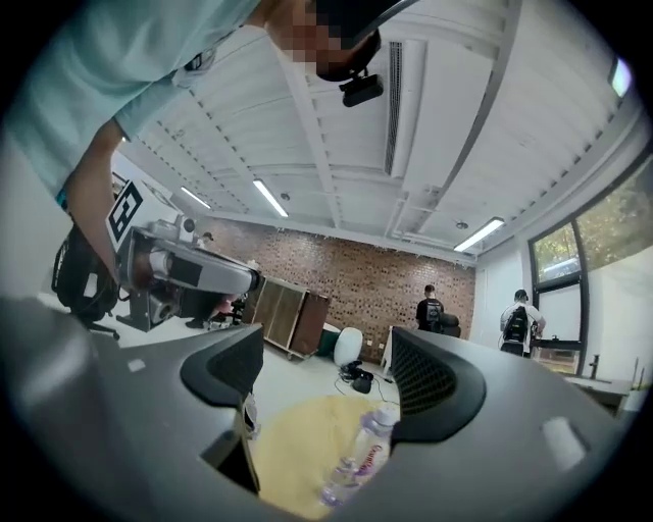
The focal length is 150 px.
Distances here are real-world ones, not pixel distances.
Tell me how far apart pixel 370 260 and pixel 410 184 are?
1.94m

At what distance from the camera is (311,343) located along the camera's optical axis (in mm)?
1951

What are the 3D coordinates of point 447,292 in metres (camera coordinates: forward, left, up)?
(2.748, -2.587, -0.746)

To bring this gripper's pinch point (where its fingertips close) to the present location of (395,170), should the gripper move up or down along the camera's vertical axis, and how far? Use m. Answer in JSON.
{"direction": "up", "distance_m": 1.031}

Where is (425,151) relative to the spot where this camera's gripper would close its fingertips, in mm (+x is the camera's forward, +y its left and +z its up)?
(1053, -972, 1075)

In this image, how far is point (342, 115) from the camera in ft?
4.43

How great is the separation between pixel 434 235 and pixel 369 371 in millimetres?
2967

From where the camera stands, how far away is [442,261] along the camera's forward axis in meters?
2.98

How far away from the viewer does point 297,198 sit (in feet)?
10.66

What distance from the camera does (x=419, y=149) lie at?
116.8 centimetres

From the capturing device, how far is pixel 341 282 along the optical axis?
3276 mm

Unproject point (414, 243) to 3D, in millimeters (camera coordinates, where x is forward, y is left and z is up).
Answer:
(3151, -1978, 312)

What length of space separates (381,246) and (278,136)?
2.86m

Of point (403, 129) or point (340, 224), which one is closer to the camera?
point (403, 129)

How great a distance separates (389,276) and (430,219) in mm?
1399

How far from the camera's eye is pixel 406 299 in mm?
2899

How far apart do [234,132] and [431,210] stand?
10.830 feet

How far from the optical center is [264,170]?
8.551ft

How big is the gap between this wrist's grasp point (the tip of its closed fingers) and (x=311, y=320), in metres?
2.08

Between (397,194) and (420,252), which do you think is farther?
(420,252)

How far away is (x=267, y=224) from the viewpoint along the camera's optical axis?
416.0 cm

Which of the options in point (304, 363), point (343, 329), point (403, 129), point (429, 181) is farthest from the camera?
point (343, 329)

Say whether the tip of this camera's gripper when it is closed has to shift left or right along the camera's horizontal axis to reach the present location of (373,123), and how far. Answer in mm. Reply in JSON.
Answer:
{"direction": "right", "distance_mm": 535}

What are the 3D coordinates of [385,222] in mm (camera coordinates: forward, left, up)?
(3145, -1271, 739)

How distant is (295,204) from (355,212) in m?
1.45

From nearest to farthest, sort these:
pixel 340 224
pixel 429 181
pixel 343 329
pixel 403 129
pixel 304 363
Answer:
1. pixel 403 129
2. pixel 429 181
3. pixel 304 363
4. pixel 343 329
5. pixel 340 224
